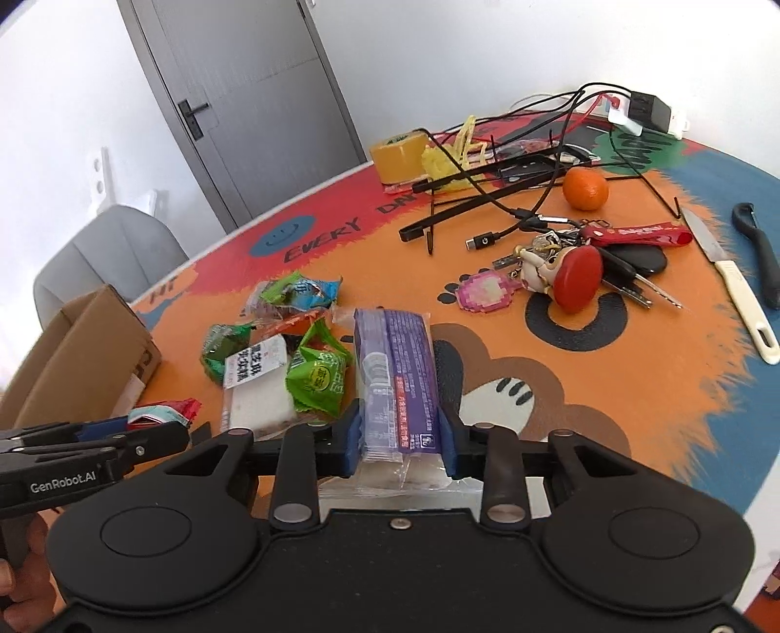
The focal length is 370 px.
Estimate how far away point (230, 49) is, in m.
1.292
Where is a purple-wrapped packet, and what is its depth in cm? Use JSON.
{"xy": [399, 394], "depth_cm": 13.7}
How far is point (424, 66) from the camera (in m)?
0.899
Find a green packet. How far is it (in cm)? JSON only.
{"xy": [318, 365], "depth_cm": 19.4}
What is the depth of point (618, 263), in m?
0.202
